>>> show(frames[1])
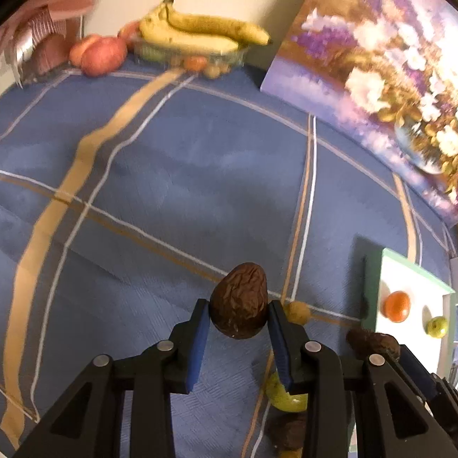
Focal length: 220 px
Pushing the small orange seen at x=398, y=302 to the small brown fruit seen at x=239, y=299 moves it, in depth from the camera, closer
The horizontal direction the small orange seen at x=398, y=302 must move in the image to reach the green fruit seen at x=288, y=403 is left.
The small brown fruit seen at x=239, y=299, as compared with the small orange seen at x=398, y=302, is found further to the left in the image.
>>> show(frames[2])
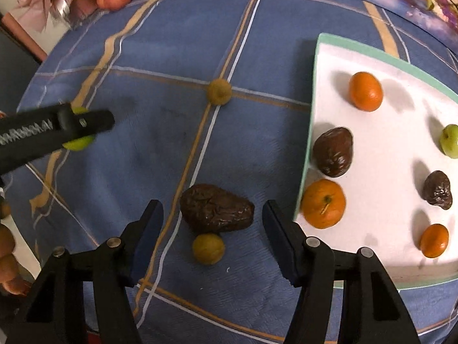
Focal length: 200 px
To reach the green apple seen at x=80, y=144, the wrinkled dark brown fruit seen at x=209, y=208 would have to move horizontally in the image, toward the left.
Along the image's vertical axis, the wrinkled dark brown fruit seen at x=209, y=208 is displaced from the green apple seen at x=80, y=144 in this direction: down.
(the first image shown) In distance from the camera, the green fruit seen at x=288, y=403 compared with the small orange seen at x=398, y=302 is closer.
